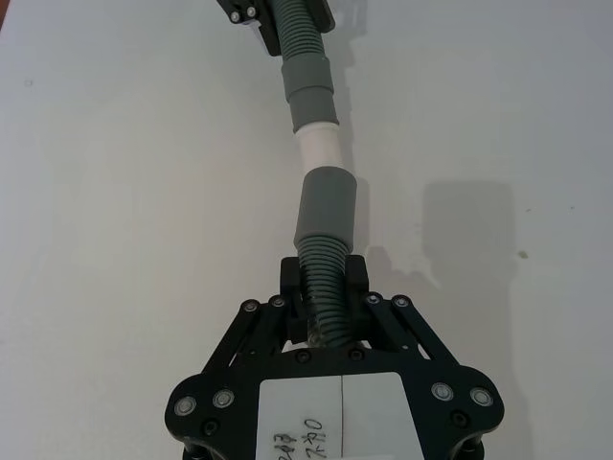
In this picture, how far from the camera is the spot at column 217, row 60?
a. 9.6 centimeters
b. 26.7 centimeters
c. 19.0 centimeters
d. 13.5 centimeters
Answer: b
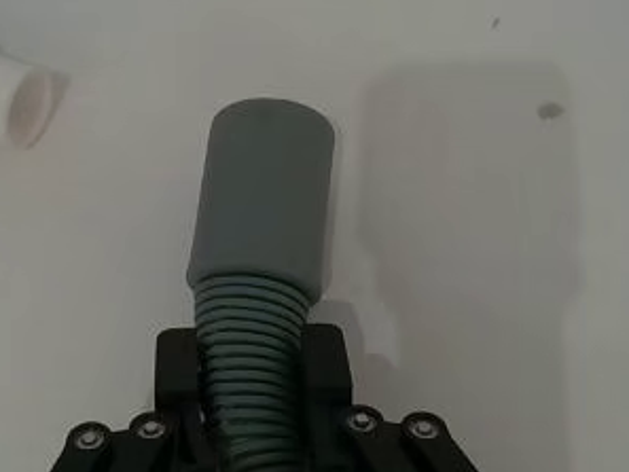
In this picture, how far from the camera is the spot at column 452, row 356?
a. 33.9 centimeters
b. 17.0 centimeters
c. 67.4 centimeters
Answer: b
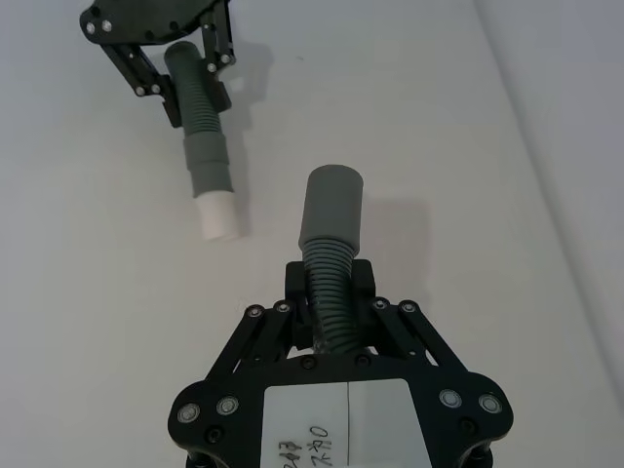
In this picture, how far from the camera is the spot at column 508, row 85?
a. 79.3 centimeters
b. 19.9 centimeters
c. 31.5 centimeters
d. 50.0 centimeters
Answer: c
